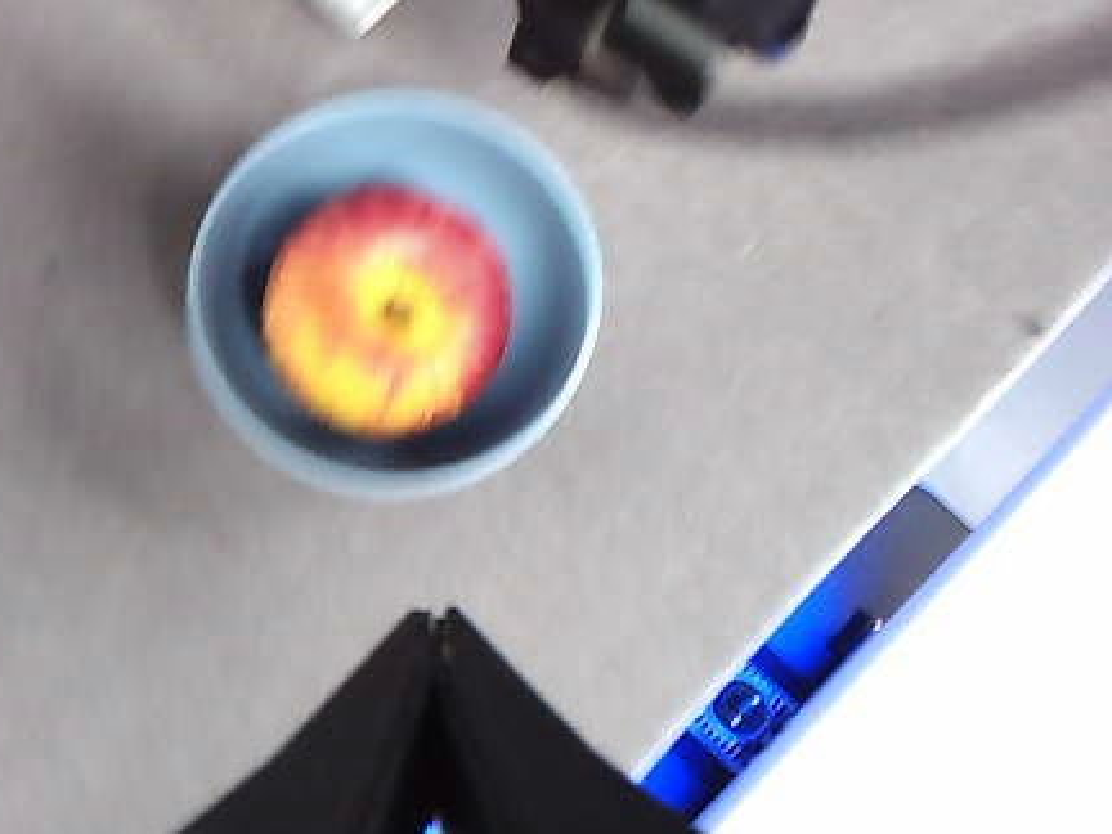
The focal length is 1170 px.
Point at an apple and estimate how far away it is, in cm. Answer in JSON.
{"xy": [389, 292], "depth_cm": 33.4}
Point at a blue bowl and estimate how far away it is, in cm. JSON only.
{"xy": [428, 140], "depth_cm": 36.3}
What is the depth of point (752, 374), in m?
0.39
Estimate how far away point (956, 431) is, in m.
0.39
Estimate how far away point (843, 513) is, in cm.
38.3
